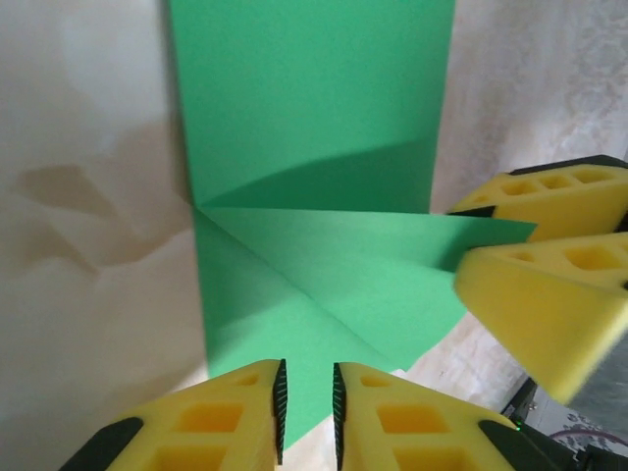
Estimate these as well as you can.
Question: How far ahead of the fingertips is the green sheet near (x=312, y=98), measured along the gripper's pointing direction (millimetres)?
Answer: roughly 32mm

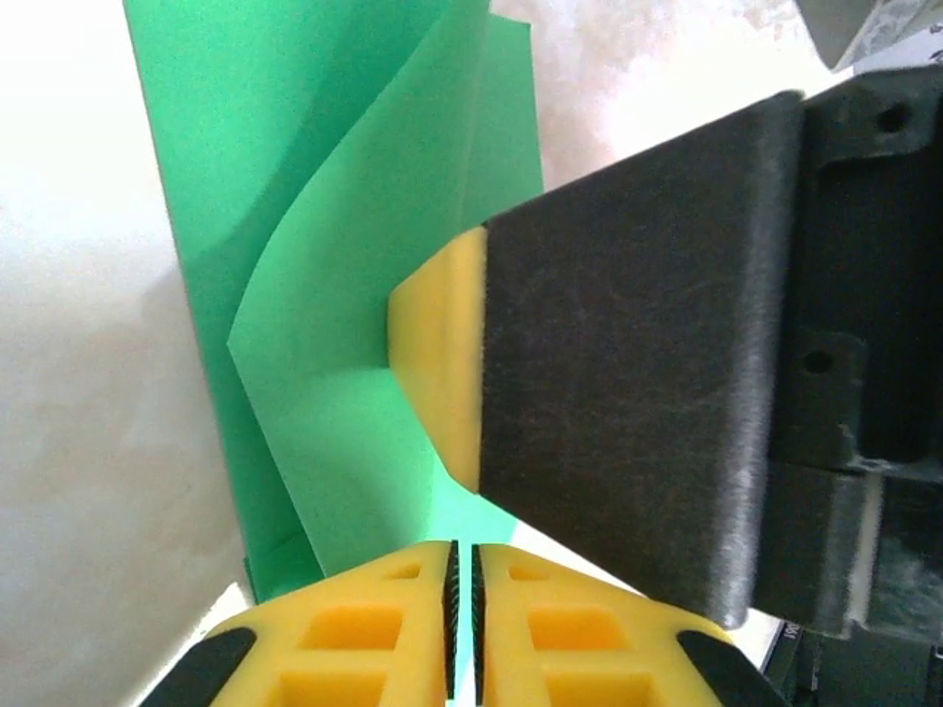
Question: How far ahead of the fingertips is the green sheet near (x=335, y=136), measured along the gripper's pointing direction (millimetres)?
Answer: roughly 45mm

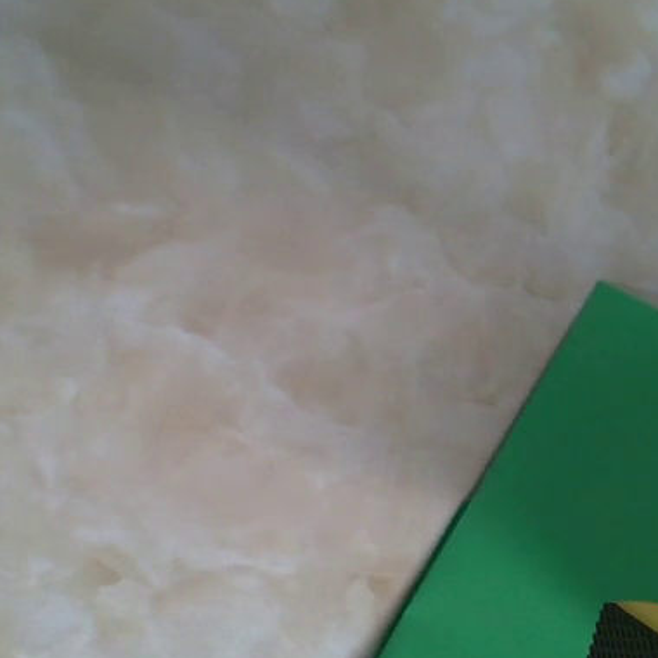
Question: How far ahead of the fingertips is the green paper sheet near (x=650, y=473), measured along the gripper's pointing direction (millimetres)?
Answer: roughly 138mm

